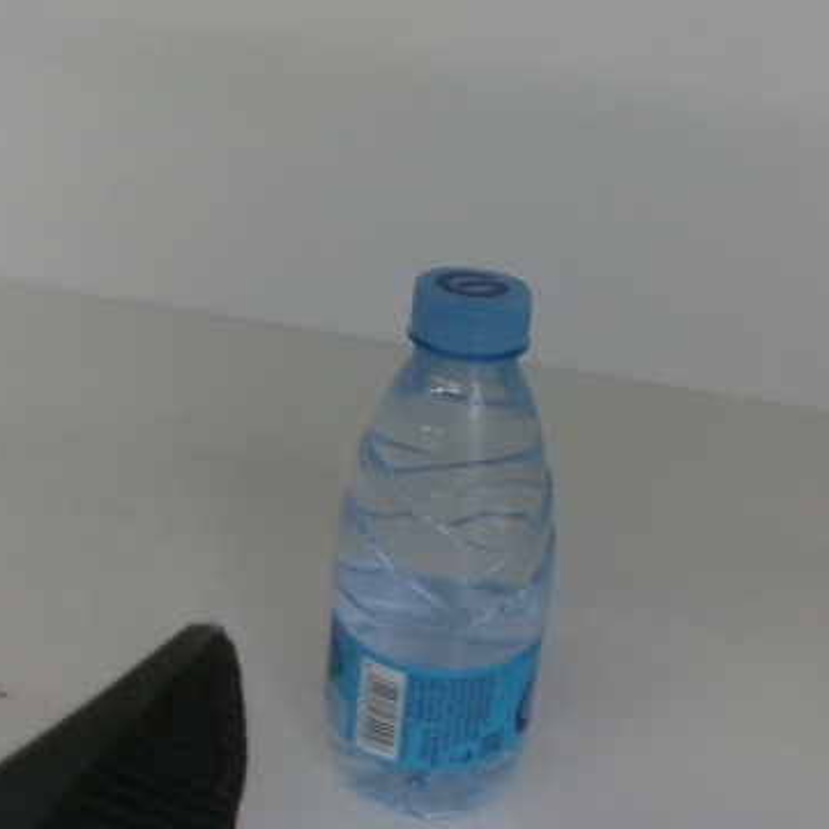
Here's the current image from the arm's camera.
The distance from the gripper fingertips to the bottle seen at (x=445, y=549) is what? Give it in centimetres. Answer: about 16.0 centimetres
The distance from the gripper fingertips to the blue cap seen at (x=470, y=302) is what? Give it in centimetres. Answer: about 16.1 centimetres
